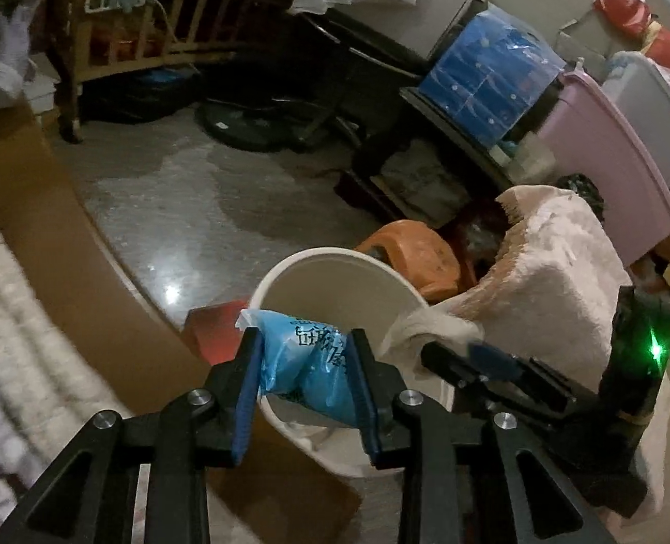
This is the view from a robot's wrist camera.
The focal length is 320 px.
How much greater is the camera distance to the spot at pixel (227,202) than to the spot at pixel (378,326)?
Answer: Around 14.5 inches
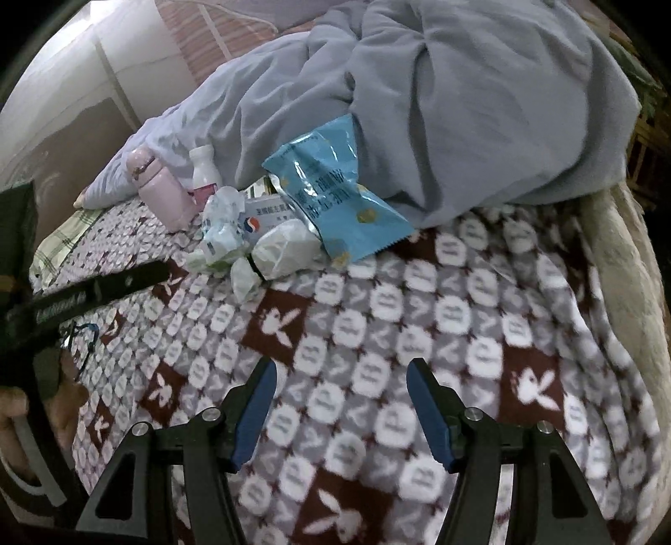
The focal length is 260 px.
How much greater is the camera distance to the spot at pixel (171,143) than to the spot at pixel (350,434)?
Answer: Around 10.2 inches
